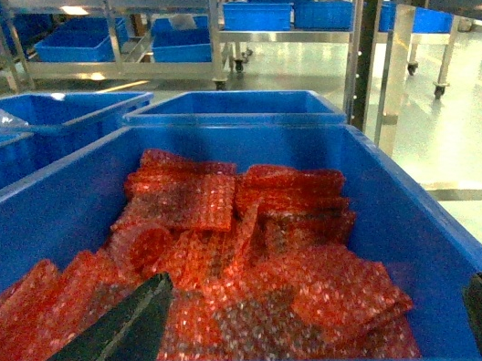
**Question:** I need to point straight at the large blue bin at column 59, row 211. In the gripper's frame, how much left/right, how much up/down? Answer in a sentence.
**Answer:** The alignment correction needed for the large blue bin at column 59, row 211 in the gripper frame is 22.3 cm left and 11.3 cm down.

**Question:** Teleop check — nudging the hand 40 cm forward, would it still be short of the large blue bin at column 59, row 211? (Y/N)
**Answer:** N.

